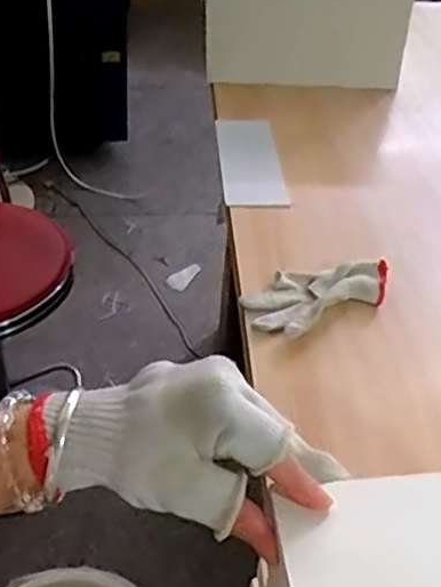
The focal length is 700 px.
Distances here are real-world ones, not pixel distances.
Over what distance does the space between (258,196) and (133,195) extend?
1413 mm

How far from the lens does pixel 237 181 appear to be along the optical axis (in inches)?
43.07

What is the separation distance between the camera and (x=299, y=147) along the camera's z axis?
1.325 meters

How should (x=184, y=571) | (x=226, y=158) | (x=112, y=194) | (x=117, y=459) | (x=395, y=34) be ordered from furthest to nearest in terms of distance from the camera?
1. (x=112, y=194)
2. (x=184, y=571)
3. (x=395, y=34)
4. (x=226, y=158)
5. (x=117, y=459)

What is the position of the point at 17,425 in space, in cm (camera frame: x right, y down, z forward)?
(-10.0, 6.5, 34.6)

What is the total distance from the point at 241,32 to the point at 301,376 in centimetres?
75.7

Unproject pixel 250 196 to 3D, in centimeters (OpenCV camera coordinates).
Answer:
(4.7, -14.9, 108.1)

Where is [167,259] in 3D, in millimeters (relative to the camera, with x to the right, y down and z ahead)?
(-172, -109, 2261)

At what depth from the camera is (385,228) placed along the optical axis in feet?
3.381

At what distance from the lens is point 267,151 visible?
1.163 m

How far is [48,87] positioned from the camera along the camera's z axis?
2.338 metres

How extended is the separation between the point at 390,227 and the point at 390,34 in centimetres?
50.4

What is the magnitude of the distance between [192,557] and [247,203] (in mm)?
826

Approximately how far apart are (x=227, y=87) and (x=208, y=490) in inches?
44.45

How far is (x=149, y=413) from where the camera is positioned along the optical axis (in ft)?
1.090

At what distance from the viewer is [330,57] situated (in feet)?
4.453

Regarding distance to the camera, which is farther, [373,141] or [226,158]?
[373,141]

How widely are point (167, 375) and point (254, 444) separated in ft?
0.189

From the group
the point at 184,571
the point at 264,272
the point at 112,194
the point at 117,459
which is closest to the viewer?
the point at 117,459

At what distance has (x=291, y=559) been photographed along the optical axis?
0.314 m

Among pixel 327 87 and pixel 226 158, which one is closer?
pixel 226 158

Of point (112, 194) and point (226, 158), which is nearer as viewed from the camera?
point (226, 158)

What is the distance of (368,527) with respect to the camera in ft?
1.066
